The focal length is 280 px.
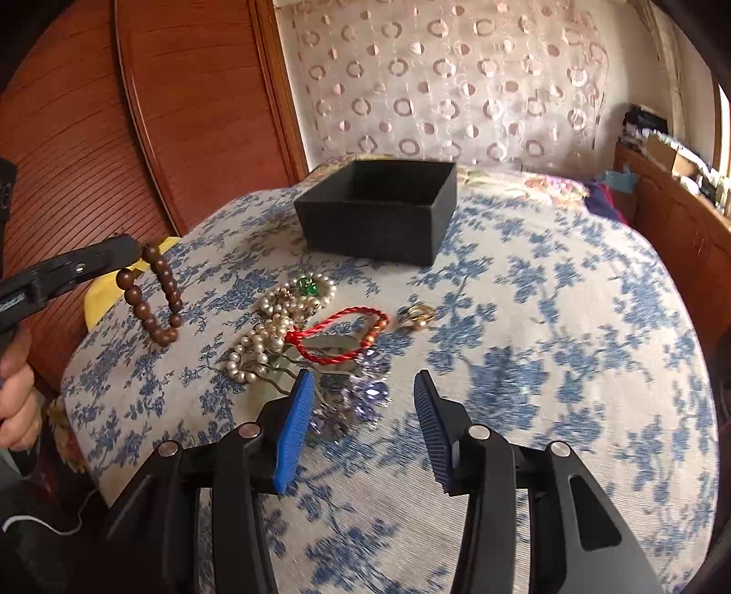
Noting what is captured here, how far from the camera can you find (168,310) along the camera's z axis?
25.2cm

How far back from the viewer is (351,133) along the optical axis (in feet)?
6.31

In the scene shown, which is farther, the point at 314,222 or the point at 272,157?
the point at 272,157

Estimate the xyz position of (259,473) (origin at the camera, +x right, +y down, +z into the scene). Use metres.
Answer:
(-0.028, 0.043, 0.061)

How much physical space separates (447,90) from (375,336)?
2041 mm

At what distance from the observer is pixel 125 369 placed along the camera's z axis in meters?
0.20

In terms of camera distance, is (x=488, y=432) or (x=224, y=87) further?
(x=224, y=87)

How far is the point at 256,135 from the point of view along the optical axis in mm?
1030

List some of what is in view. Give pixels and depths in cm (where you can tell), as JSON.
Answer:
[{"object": "open black box", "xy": [379, 210], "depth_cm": 21.1}, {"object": "pearl necklace", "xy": [269, 333]}, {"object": "gold ring", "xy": [417, 315]}, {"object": "wooden headboard panel", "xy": [91, 114]}, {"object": "purple crystal brooch", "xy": [361, 397], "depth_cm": 13.9}, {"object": "red cord bracelet", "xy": [343, 333]}]

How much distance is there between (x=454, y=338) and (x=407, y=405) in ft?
0.18

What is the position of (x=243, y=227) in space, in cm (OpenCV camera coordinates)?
(-17.1, -11.4, 36.2)

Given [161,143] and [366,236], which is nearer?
[366,236]

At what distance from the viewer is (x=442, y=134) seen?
1696mm

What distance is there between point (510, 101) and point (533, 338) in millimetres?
2021

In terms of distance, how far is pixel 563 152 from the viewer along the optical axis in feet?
4.48

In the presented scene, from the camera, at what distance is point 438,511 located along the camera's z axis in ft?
0.34

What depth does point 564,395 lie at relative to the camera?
0.13m

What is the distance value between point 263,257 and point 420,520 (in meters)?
0.28
